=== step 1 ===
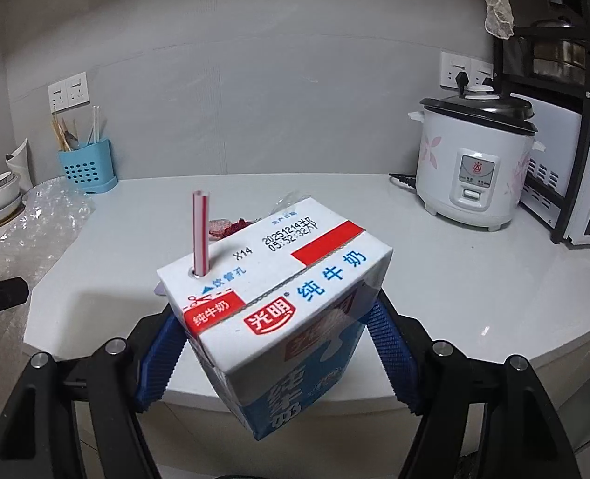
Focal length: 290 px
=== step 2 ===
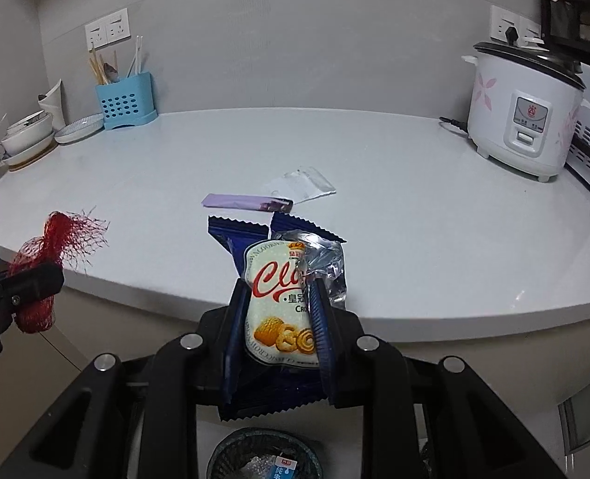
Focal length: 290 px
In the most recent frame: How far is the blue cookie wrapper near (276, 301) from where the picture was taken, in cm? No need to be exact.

That's 10 centimeters.

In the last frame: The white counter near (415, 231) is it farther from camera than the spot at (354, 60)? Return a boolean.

false

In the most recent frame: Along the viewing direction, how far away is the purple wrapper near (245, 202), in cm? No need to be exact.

It's 32 centimeters away.

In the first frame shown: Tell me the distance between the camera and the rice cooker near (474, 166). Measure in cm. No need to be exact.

38 centimeters.

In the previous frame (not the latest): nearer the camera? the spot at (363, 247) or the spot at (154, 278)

The spot at (363, 247) is closer to the camera.

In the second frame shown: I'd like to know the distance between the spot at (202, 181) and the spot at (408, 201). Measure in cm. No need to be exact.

It's about 27 centimeters.

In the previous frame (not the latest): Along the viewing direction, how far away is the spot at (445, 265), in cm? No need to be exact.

Depth: 38 centimeters.

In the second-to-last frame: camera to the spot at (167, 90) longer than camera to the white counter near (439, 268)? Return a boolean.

true

